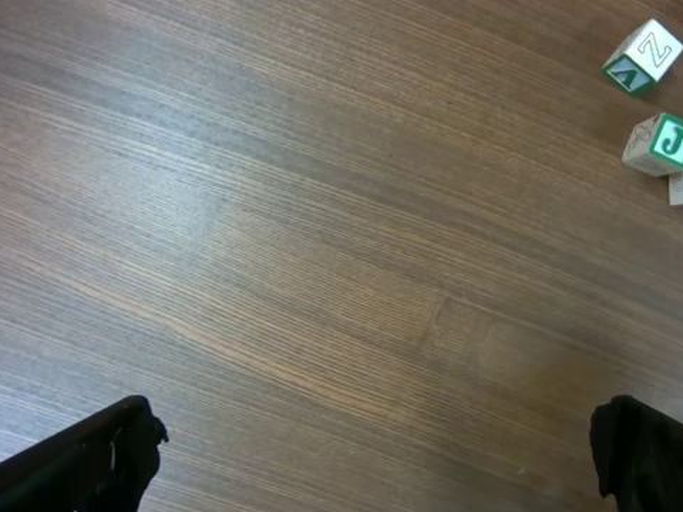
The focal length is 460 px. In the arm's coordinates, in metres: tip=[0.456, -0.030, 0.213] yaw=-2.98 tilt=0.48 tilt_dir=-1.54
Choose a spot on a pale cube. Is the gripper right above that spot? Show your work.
Pale cube: pixel (648, 51)
Going straight down, the gripper lands at: (357, 311)
Offset right in the picture ≈ 0.190 m
Offset up in the picture ≈ 0.177 m
Picture right, in the arm's axes = (cos(yaw), sin(yaw)) = (cos(-2.98), sin(-2.98)) = (-0.987, -0.161)
Picture up, in the arm's axes = (-sin(yaw), cos(yaw)) = (0.161, -0.987)
Move = offset right × picture right + offset up × picture up = 0.190 × (-0.987, -0.161) + 0.177 × (0.161, -0.987) = (-0.159, -0.205) m
Goal = tip + move = (0.456, -0.030) + (-0.159, -0.205) = (0.297, -0.235) m
Distance to move = √((-0.159)² + (-0.205)²) = 0.259 m
Lined up (within 0.02 m)? 0.259 ≥ 0.02, so no
